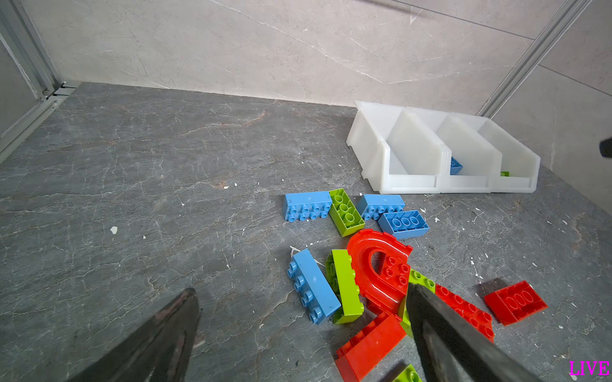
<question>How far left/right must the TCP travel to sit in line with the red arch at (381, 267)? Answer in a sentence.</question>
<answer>The lateral offset of the red arch at (381, 267) from the gripper fingertips is 3.7 inches right.</answer>
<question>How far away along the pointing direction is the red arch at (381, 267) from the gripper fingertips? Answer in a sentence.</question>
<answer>Looking down the gripper's axis, the fingertips are behind the red arch at (381, 267) by 5.0 inches.</answer>
